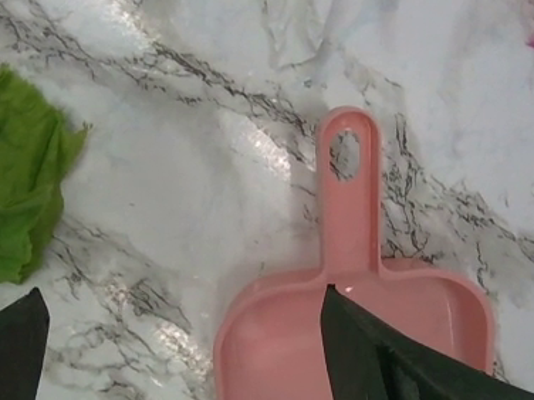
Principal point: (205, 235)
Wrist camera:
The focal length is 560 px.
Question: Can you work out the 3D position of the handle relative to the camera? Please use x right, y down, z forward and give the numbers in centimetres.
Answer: [6.7, -1.5, 25.5]

